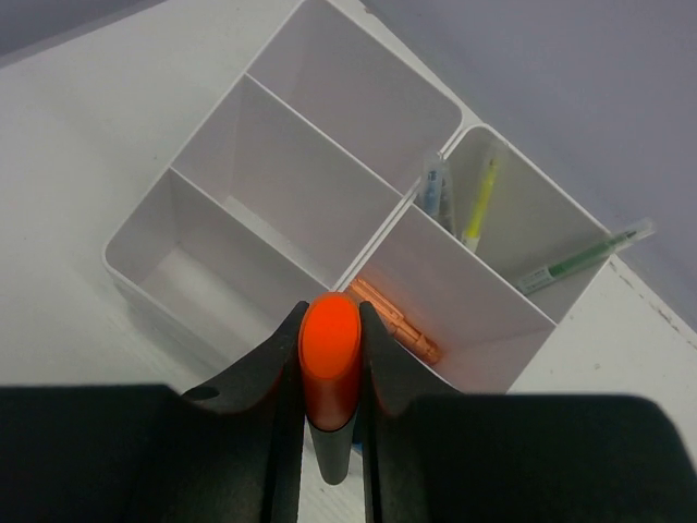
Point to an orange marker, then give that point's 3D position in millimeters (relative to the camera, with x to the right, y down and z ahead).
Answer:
(401,324), at (30, 38, 275)

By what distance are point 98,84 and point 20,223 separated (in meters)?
0.11

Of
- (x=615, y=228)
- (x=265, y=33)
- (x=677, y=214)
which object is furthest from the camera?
(x=615, y=228)

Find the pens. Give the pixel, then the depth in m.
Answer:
(480, 196), 0.214 m

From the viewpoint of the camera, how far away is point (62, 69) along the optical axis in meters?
0.28

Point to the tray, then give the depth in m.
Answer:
[139,223], 0.200 m

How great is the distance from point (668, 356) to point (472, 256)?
304 millimetres

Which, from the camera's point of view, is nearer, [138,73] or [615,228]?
[138,73]

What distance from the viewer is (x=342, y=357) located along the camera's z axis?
106 mm

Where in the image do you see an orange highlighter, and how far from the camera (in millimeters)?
[329, 343], 107 millimeters

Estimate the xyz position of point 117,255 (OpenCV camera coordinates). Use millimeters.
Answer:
(-112, -4, 198)

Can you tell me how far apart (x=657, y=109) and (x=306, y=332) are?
0.37 meters

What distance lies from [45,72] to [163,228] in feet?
0.52

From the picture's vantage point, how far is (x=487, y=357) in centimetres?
23.4

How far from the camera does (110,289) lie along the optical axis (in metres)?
0.25

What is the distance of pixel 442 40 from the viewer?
0.42 meters

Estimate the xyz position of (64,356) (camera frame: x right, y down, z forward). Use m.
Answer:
(-0.157, 0.050, 0.227)

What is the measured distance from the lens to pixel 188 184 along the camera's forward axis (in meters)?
0.19

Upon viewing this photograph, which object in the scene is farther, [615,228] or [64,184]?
[615,228]

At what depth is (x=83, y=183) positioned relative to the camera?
26.2cm

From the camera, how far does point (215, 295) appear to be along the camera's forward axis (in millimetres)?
263
